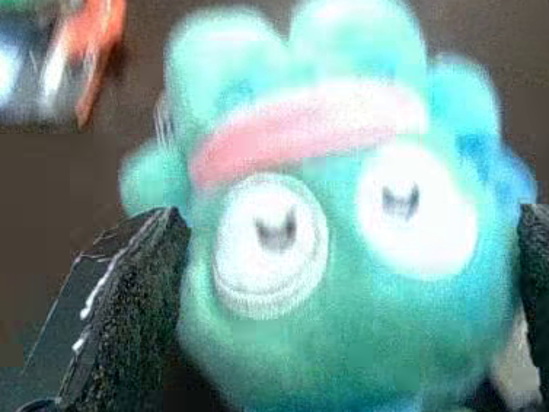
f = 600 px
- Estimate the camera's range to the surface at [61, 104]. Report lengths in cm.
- Around 16.4 centimetres.
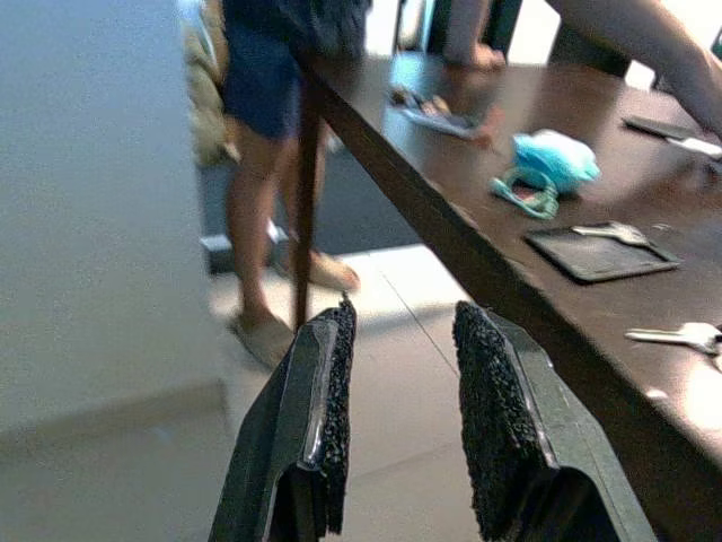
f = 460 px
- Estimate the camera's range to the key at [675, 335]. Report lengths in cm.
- Around 24.5 centimetres.
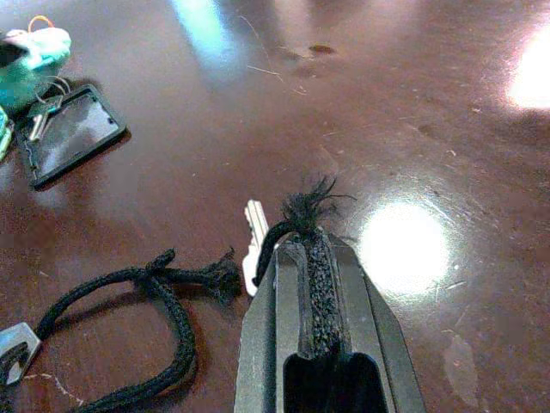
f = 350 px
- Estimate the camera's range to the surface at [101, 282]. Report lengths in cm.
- Around 14.4 centimetres.
